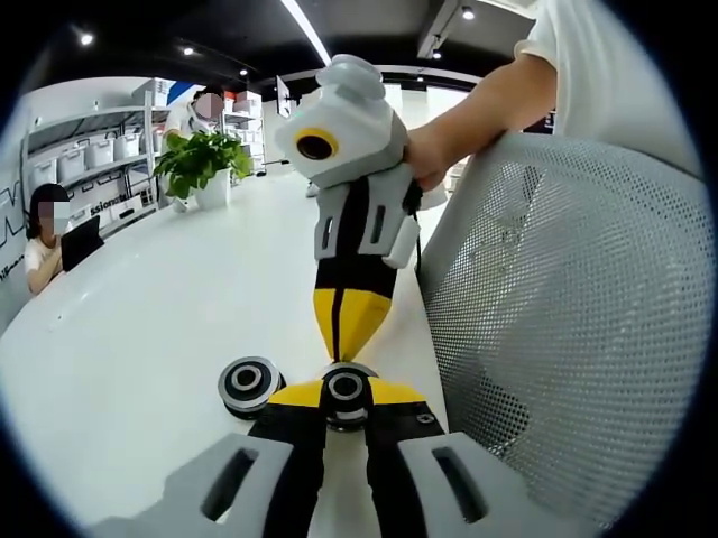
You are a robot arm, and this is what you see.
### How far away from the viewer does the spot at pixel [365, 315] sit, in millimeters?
Around 138 mm

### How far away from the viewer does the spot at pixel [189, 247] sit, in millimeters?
Around 384 mm

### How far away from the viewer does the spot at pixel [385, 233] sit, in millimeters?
Around 141 mm

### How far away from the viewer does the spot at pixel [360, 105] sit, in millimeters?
Around 119 mm

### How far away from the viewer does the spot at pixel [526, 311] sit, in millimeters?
Around 135 mm

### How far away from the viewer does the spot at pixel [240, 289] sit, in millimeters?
Around 248 mm

